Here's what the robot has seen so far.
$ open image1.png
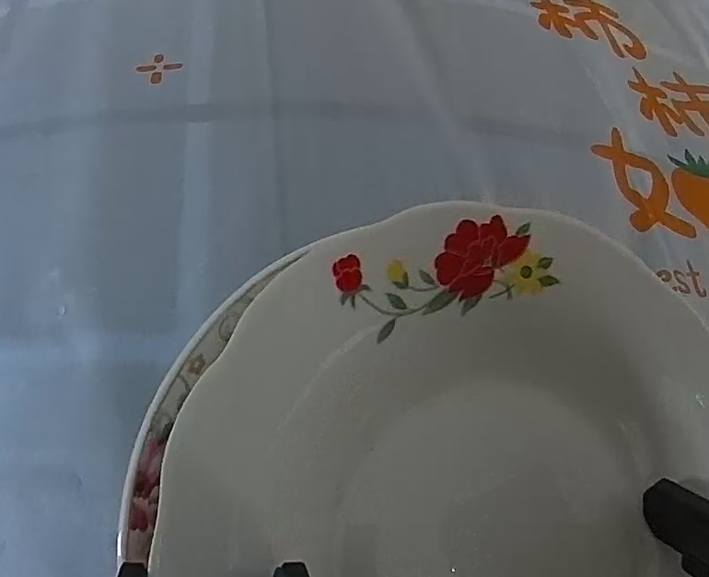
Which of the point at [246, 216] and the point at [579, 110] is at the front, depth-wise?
point at [246, 216]

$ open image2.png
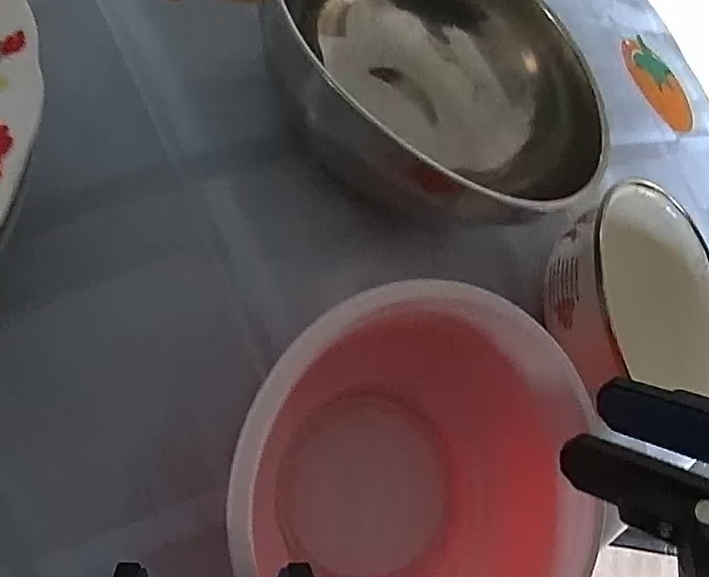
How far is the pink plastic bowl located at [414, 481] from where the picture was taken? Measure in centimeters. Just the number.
18.5

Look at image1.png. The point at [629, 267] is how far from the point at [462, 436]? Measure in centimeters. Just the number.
7.1

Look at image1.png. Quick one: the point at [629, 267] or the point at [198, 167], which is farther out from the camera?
point at [198, 167]

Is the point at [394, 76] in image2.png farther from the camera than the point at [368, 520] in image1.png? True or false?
true

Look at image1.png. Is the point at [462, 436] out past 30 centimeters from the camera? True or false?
false

